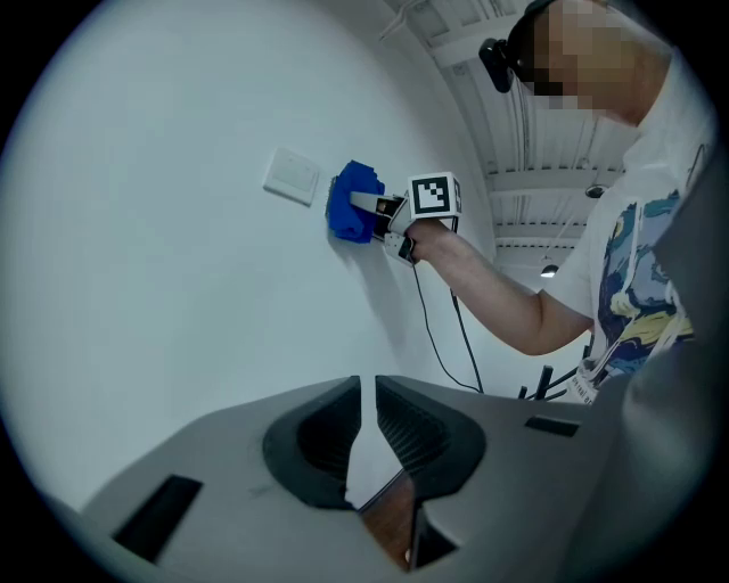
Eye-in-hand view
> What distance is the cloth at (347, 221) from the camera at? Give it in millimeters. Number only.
323
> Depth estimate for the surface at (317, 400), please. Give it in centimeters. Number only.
7
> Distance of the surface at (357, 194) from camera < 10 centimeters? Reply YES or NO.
NO.
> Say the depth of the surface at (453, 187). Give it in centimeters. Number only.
21
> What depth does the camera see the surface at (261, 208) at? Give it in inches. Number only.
9
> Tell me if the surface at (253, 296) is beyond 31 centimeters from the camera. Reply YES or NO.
NO.
